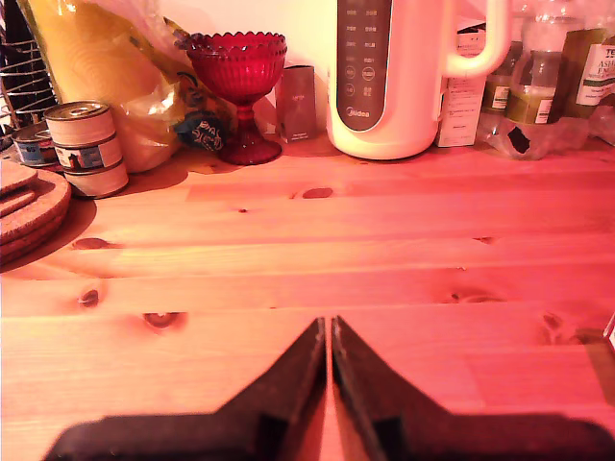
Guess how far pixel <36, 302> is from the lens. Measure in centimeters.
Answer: 36.3 cm
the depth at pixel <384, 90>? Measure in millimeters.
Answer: 537 mm
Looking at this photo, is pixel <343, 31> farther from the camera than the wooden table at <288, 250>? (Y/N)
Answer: Y
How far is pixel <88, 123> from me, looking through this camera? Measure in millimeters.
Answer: 470 mm
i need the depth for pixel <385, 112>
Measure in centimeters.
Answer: 55.3 cm
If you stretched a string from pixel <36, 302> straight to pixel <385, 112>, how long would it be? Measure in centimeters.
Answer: 43.1 cm
